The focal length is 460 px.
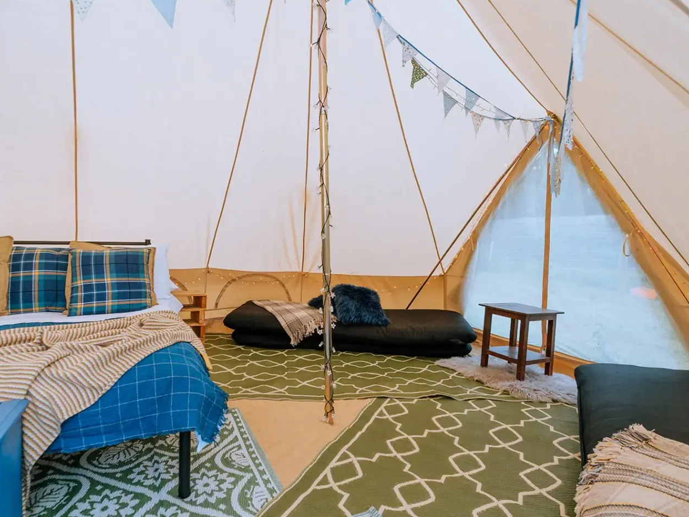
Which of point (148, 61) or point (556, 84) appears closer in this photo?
point (556, 84)

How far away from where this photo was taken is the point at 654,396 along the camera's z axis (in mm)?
2087

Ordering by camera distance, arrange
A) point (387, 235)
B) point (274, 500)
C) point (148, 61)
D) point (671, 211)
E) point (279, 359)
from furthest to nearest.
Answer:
point (387, 235) → point (279, 359) → point (148, 61) → point (671, 211) → point (274, 500)

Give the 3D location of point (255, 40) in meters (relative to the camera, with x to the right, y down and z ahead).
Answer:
(-0.65, -1.59, 3.33)

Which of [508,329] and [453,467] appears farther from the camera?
[508,329]

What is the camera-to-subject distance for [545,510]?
5.88 ft

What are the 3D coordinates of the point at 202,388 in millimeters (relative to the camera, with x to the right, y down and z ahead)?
(-568, 518, 1812)

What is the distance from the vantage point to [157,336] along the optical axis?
6.64ft

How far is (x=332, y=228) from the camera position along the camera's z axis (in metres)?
4.42

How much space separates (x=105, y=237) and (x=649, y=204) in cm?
388

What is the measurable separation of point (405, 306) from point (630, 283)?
7.21ft

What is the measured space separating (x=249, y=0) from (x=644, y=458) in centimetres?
330

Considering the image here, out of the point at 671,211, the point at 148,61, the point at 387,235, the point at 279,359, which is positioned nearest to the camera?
the point at 671,211

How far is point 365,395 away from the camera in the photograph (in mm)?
2974

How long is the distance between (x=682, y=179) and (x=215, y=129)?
3.07 metres

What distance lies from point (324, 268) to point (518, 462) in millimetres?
1342

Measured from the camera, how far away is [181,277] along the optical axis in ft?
14.6

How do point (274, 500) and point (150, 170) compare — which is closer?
point (274, 500)

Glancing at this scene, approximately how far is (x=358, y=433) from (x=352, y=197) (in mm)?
2337

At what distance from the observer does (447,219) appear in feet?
14.6

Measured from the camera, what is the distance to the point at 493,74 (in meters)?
3.15

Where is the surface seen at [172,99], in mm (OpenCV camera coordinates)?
(-1288, -1184, 3383)

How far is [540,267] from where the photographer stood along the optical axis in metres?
3.86
